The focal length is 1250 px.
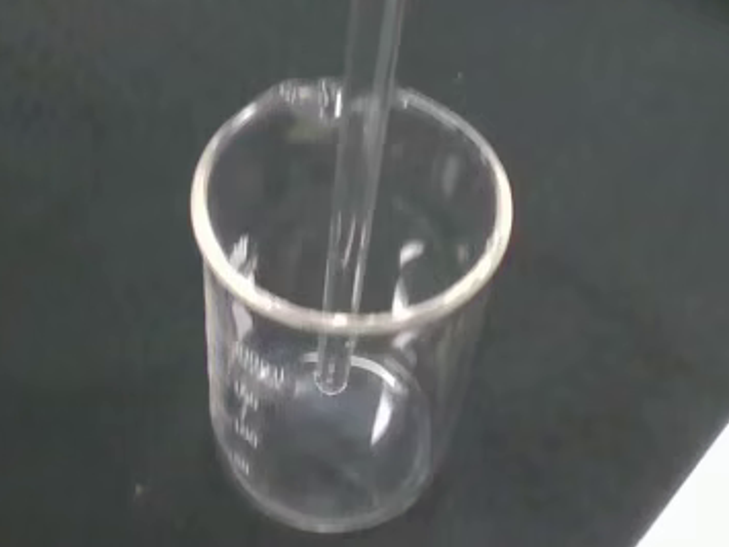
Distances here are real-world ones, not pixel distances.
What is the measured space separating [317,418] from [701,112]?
21.4cm

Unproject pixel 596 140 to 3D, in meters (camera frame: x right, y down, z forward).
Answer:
(0.078, -0.045, 0.422)

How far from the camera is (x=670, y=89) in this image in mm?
440

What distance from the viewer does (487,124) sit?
1.385ft

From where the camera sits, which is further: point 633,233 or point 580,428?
point 633,233

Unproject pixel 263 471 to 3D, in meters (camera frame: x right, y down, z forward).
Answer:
(-0.025, 0.049, 0.314)

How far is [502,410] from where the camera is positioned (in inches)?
13.96

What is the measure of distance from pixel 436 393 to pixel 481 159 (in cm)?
5.6

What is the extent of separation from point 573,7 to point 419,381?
9.08 inches

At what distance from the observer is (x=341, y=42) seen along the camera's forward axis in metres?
0.441

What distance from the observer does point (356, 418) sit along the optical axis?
0.288m

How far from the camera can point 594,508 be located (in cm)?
33.8

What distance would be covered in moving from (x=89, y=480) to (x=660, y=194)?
0.202 m

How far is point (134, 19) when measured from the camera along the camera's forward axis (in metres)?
0.440

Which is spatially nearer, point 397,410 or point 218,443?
point 397,410

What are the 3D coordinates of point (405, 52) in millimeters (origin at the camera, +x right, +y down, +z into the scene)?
(15, -78, 441)

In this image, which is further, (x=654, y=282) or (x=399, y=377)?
(x=654, y=282)

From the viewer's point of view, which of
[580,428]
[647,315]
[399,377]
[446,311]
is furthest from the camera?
[647,315]

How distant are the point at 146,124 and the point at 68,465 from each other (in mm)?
126

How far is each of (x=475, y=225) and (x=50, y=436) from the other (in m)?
0.136

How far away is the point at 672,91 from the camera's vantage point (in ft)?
1.441

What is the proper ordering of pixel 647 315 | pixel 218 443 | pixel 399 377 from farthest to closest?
pixel 647 315, pixel 218 443, pixel 399 377

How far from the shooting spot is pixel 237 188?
284mm
